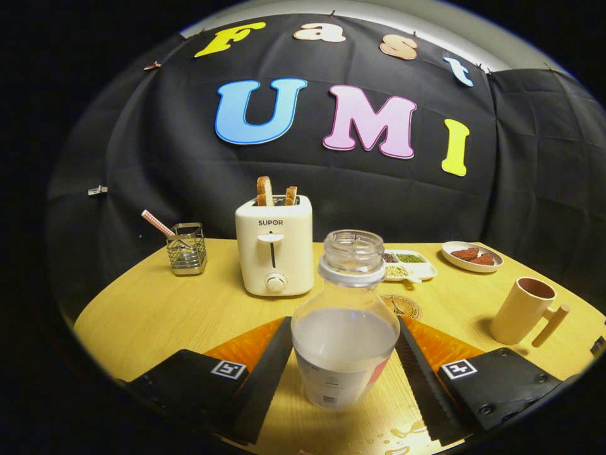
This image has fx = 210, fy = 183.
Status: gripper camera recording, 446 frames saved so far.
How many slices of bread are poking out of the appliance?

Two

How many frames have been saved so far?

446 frames

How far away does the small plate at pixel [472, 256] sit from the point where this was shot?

Its depth is about 42.5 cm.

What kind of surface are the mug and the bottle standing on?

A light wooden table

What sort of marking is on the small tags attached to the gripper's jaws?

Each tag has a black-and-white square marker pattern on it.

